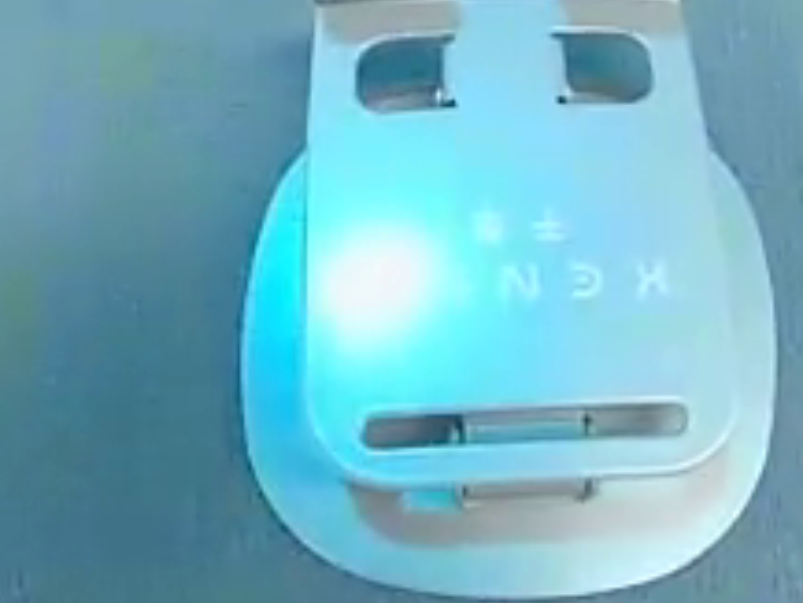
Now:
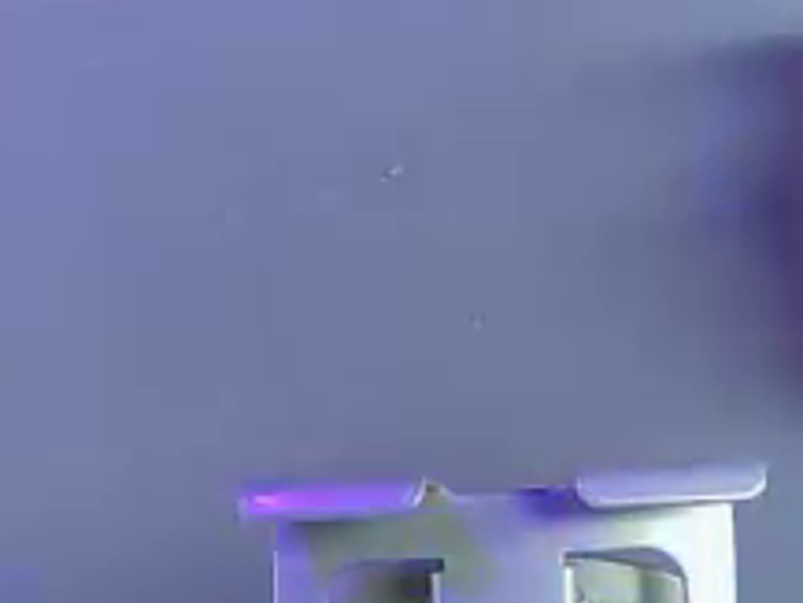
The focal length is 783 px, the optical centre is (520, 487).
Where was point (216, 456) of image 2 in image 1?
out of view
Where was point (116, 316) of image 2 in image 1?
out of view
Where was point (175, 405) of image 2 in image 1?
out of view
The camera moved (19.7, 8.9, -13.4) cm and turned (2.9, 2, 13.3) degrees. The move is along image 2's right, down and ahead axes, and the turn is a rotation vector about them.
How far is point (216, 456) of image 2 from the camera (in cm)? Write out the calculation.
Same point in image 1: out of view, so can't triangulate
Depth ≈ 24.4 cm
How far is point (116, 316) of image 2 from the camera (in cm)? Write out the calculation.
Same point in image 1: out of view, so can't triangulate
Depth ≈ 24.9 cm
